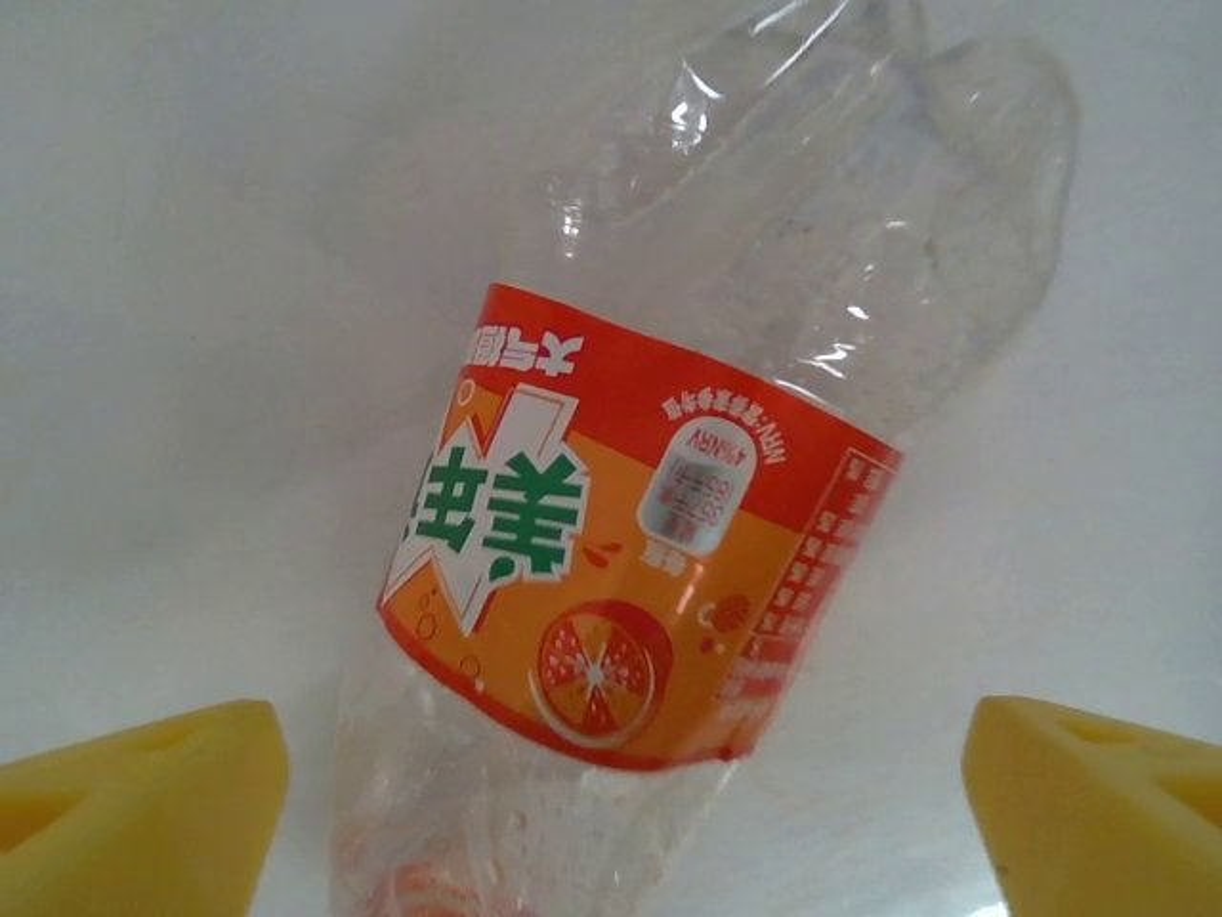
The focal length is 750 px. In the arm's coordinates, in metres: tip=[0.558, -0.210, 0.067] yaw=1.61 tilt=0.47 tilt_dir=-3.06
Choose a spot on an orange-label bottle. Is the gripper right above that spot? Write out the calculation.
Orange-label bottle: pixel (638, 524)
Spot straight below the gripper: (624, 737)
Error right in the picture ≈ 0.002 m
Error up in the picture ≈ 0.028 m
Picture right, in the arm's axes = (cos(yaw), sin(yaw)) = (cos(1.61), sin(1.61)) = (-0.039, 0.999)
Picture up, in the arm's axes = (-sin(yaw), cos(yaw)) = (-0.999, -0.039)
Move = error right × picture right + error up × picture up = 0.002 × (-0.039, 0.999) + 0.028 × (-0.999, -0.039) = (-0.028, 0.001) m
New position = tip + move = (0.558, -0.210) + (-0.028, 0.001) = (0.530, -0.209) m
Length of the move = √((-0.028)² + 0.001²) = 0.028 m
Lined up (within 0.02 m)? 0.028 ≥ 0.02, so no
